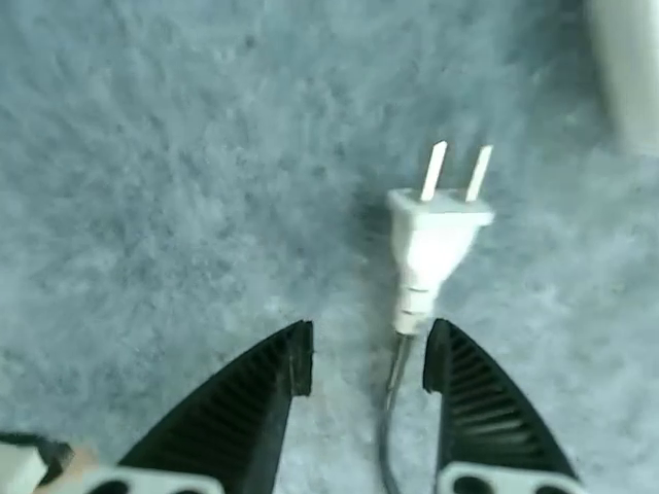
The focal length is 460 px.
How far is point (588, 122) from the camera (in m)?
0.115
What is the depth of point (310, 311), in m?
0.126
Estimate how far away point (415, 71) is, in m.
0.108
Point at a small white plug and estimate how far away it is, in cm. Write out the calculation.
Pixel: (438, 223)
Opposite edges: (391, 239), (475, 237)
Apparent size = √((475 − 391)² + (239 − 237)²) = 84 px
Actual size ≈ 2.0 cm
Depth = focal length × actual size ÷ apparent size = 460 × 2.0 ÷ 84 = 11.0 cm
